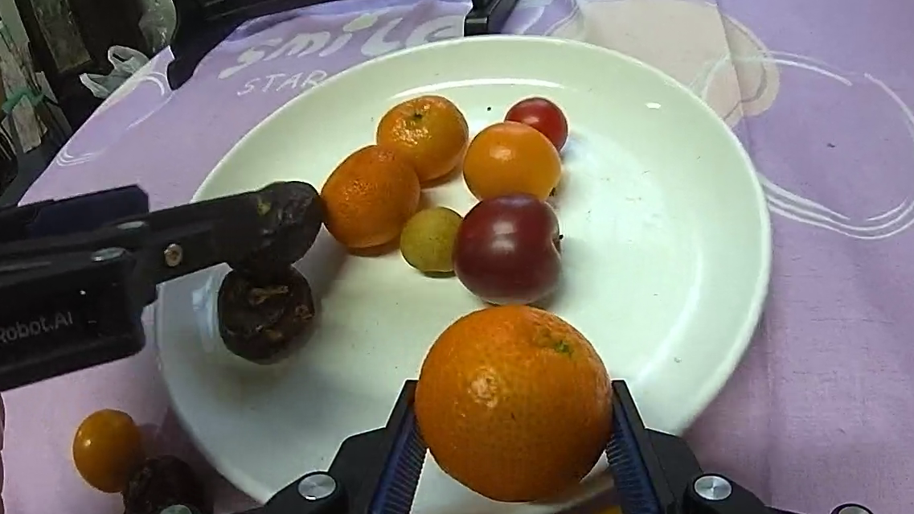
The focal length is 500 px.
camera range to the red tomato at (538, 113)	0.216 m
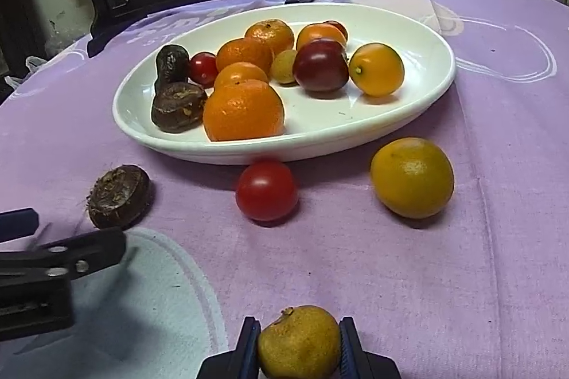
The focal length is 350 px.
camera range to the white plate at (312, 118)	0.216 m
